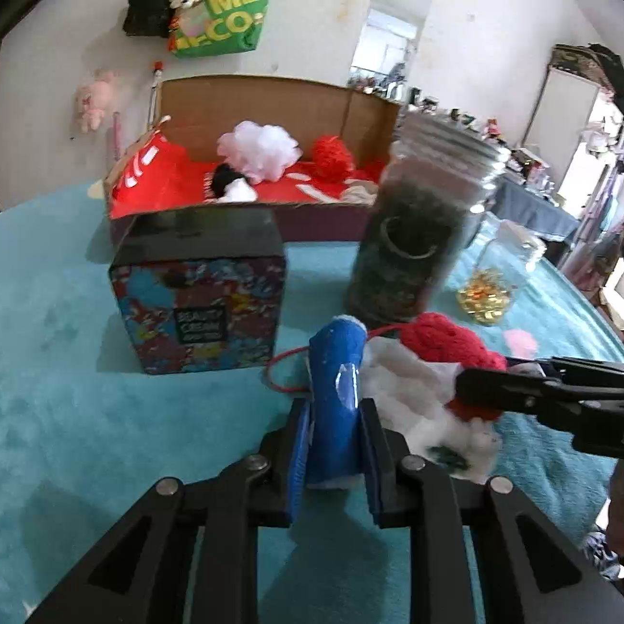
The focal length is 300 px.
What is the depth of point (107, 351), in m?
0.126
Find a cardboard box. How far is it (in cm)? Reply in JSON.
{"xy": [197, 278], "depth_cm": 9.7}
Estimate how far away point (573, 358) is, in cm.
15.2
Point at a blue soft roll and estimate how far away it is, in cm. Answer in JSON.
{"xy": [336, 349], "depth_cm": 12.8}
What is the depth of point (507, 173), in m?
1.058
